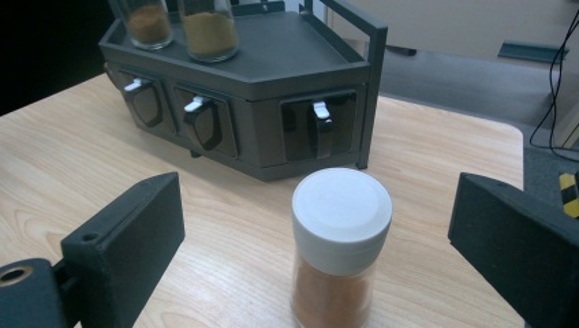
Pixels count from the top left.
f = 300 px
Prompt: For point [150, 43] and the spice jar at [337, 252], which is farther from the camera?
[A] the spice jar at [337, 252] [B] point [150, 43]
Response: [B]

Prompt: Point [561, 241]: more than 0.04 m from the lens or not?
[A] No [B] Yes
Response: [B]

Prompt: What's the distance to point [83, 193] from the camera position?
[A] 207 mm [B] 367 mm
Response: [B]

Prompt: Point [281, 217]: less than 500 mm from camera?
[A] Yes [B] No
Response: [A]

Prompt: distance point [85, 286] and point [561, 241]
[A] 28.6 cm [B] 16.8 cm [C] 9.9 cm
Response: [C]

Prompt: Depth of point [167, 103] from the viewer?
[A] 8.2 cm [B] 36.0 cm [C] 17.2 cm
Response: [B]

